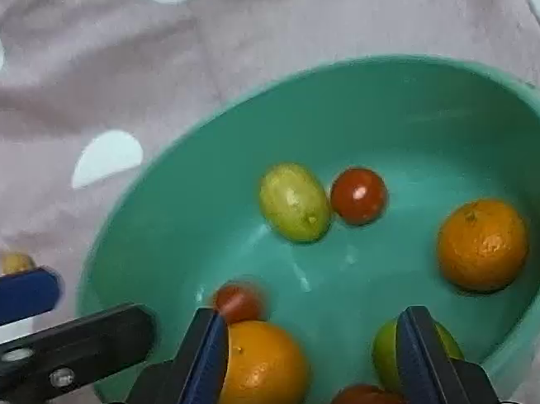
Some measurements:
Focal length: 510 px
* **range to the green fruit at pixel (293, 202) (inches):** 10.6
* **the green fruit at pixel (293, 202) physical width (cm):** 4.6
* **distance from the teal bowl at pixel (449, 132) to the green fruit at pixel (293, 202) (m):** 0.089
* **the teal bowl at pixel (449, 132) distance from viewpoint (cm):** 24.5
